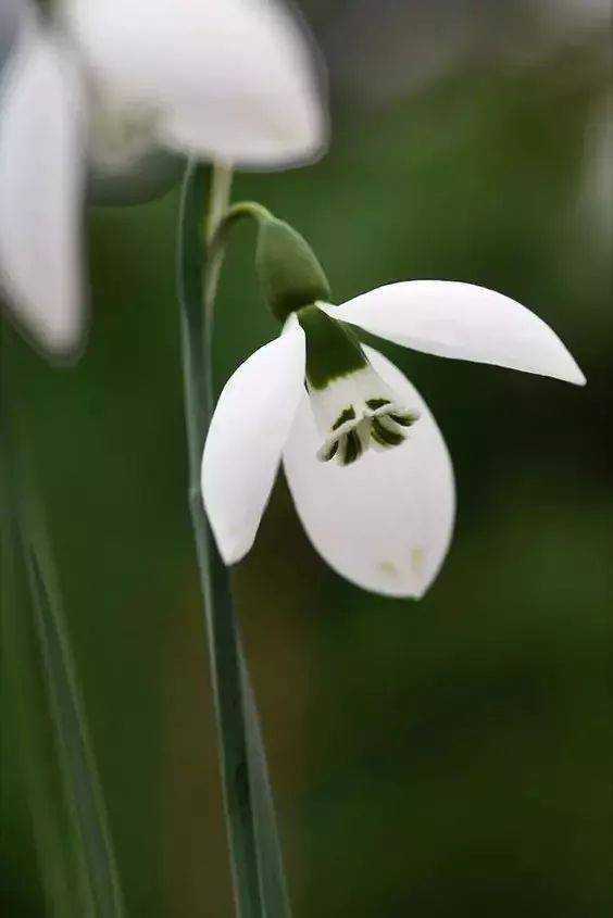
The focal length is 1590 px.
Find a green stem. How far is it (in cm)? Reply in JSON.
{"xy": [216, 577], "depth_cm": 13.7}
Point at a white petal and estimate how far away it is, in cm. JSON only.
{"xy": [462, 326], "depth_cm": 13.5}
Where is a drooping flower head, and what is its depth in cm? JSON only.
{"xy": [355, 417], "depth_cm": 14.4}
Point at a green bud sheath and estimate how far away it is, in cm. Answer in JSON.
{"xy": [288, 268], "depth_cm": 14.2}
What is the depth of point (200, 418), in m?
0.139
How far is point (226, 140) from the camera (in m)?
0.113
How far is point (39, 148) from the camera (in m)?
0.112
